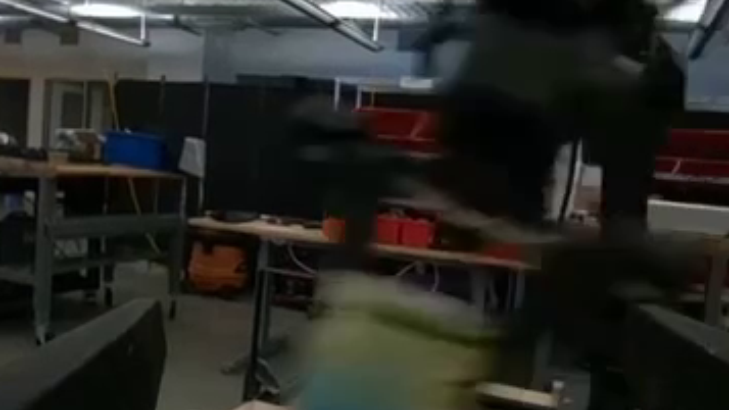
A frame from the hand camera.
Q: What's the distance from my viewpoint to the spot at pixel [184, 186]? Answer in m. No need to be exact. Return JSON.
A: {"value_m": 4.19}
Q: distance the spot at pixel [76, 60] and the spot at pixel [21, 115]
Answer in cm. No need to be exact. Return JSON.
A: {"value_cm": 58}
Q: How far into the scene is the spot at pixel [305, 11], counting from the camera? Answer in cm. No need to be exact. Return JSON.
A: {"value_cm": 489}
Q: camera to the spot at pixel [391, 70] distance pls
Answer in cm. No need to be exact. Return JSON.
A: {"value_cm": 495}
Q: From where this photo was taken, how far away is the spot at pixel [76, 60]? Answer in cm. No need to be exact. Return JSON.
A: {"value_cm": 493}
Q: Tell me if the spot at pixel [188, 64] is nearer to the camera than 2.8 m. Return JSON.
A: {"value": false}
